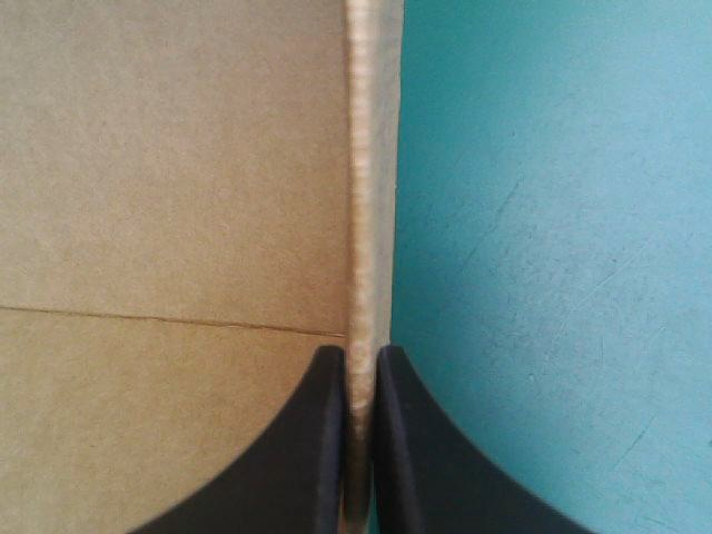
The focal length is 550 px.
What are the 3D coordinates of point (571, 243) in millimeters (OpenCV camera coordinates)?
(146, 2, 371)

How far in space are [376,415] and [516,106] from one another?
1.158 ft

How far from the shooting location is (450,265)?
38.9cm

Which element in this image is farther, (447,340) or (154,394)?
(447,340)

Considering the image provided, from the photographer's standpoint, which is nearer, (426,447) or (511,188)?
(426,447)

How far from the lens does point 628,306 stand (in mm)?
352

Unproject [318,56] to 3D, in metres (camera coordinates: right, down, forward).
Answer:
(-0.011, -0.056, 0.168)

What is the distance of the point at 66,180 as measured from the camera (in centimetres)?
19.2

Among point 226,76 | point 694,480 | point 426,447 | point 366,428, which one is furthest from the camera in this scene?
point 694,480

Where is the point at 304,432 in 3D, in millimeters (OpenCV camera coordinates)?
(-8, 29, 84)

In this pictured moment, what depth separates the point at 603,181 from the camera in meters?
0.376

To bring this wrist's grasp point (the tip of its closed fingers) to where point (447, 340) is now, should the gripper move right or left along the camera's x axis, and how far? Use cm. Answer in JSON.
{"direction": "right", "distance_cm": 6.2}

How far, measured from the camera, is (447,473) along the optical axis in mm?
73

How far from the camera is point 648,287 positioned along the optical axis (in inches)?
13.84

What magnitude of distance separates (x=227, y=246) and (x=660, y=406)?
284 millimetres

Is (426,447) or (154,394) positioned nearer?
(426,447)

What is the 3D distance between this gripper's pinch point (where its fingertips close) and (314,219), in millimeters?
74

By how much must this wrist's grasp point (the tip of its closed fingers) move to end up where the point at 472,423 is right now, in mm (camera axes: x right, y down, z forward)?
(75, 86, 235)

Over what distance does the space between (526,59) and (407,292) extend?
19.6 cm

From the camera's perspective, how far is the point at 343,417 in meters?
0.097

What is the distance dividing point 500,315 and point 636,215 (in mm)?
111

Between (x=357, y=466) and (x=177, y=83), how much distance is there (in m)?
0.130

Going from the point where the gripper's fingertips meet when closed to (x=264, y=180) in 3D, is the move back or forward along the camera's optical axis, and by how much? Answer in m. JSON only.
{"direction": "forward", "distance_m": 0.060}

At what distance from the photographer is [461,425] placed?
0.358 m

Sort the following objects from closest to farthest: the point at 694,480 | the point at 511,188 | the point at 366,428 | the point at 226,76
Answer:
the point at 366,428 → the point at 226,76 → the point at 694,480 → the point at 511,188

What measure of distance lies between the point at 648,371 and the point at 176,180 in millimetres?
301

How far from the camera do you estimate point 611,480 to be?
0.328 meters
